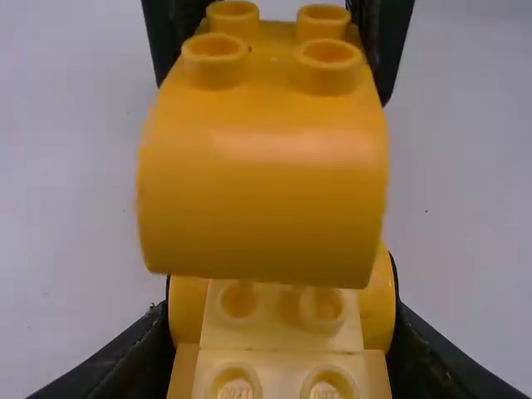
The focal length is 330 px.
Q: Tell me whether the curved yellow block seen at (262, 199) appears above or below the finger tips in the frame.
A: above
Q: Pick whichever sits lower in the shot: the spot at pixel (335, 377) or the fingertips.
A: the spot at pixel (335, 377)
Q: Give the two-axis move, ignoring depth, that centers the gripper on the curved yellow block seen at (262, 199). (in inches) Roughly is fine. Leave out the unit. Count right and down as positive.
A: +0, -2
